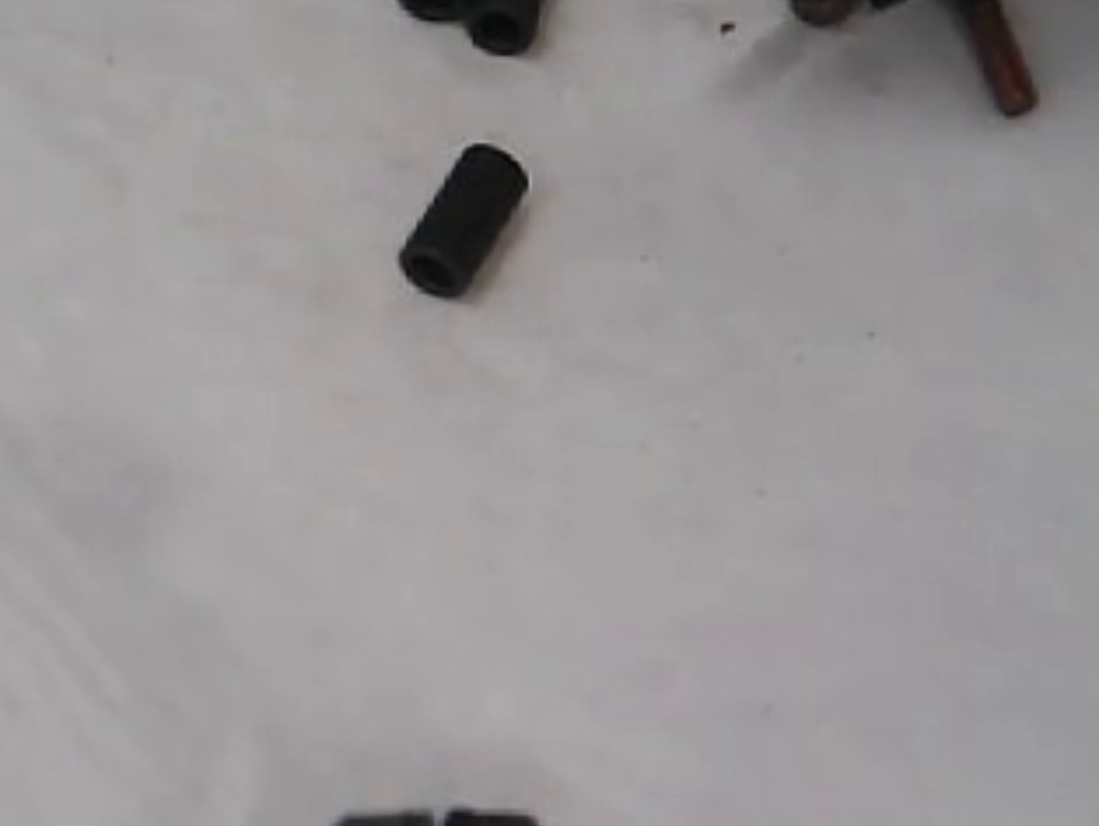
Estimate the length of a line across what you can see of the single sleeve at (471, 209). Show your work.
Real span: about 3.7 cm
Endpoints: (423, 288), (506, 155)
Apparent span = sqrt((506 - 423)^2 + (288 - 155)^2) = 157 px
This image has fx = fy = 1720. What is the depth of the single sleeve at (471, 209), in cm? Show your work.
Depth = focal length * real span / apparent span = 1720 * 3.7 / 157 = 40.5 cm
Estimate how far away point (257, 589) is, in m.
0.375
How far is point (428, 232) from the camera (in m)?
0.399
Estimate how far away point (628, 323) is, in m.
0.412
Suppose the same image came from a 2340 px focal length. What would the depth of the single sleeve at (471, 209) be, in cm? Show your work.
Depth = focal length * real span / apparent span = 2340 * 3.7 / 157 = 55.1 cm
